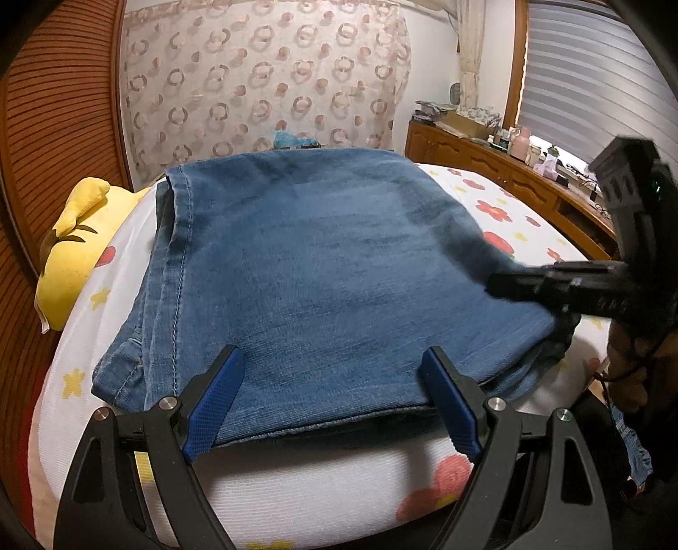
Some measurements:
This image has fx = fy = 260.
Find the distance between the jeans near (322, 262) and the camera.
15.3 centimeters
Measure how far the point at (234, 78) and the jeans near (322, 262) are from each other.
196.6 centimeters
Which sits further from the lens, the point at (234, 78) or the point at (293, 137)?
The point at (293, 137)
What's the distance from my viewpoint to the point at (524, 318)?
12.2 centimeters
depth from camera for the point at (409, 90)
166.5 centimeters
Which lies at a shorter distance from the camera: the point at (437, 89) or the point at (394, 390)?
The point at (394, 390)
